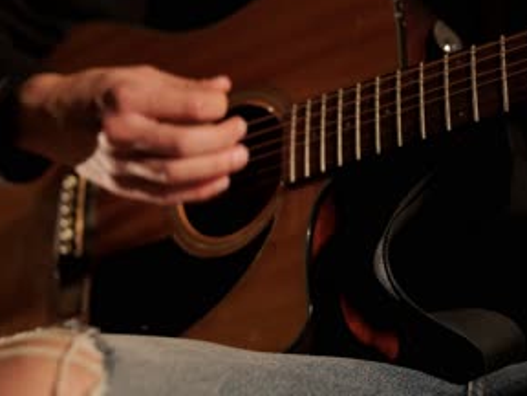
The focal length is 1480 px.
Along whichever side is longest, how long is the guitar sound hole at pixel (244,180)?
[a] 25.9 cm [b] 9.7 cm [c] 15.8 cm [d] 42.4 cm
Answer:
[b]
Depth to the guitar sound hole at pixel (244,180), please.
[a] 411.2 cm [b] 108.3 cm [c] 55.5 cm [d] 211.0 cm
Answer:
[b]
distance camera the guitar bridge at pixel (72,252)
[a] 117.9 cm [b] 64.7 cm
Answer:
[a]
